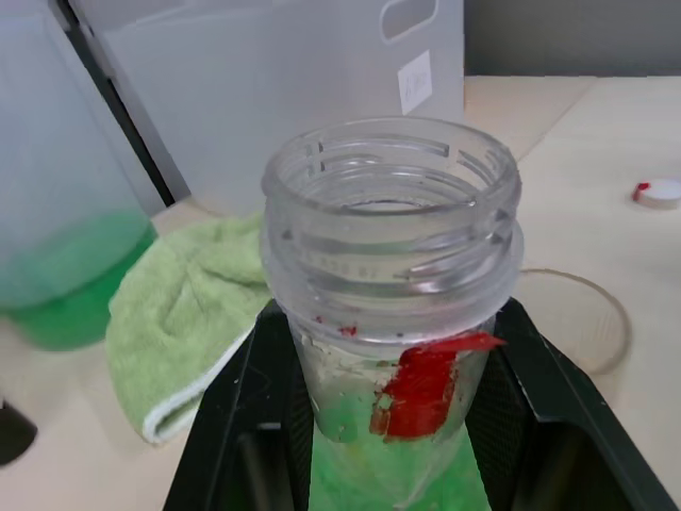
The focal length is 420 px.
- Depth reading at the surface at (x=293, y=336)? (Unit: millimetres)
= 67
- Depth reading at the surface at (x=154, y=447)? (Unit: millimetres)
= 291
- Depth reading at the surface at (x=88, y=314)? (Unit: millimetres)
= 381
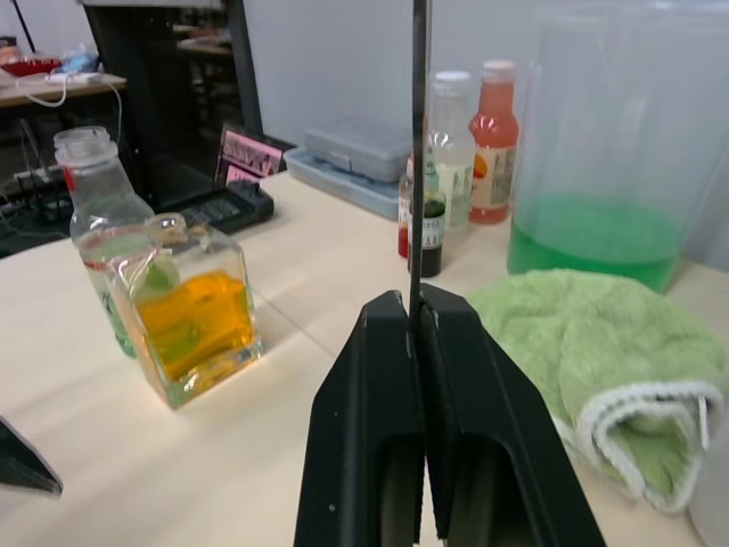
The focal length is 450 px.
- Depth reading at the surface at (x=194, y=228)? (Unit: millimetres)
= 342
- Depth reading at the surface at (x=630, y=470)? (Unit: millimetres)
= 277
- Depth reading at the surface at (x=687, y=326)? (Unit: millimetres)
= 365
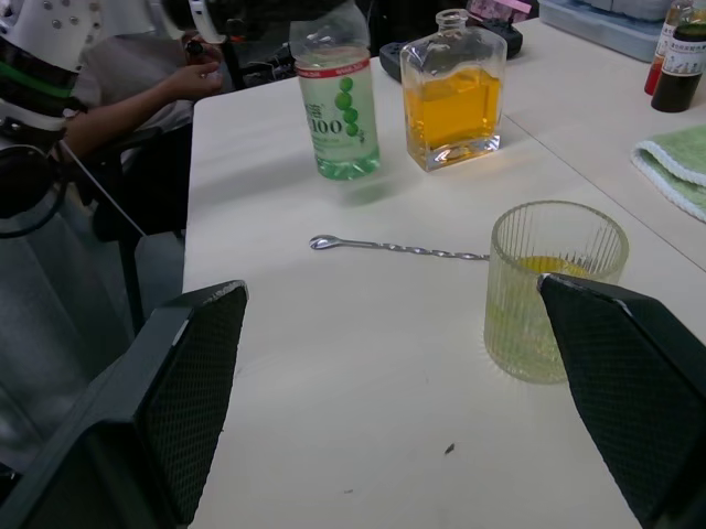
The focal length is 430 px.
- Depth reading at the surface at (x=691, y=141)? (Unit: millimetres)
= 411
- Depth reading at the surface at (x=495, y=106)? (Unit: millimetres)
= 437
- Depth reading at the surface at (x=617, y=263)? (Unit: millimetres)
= 217
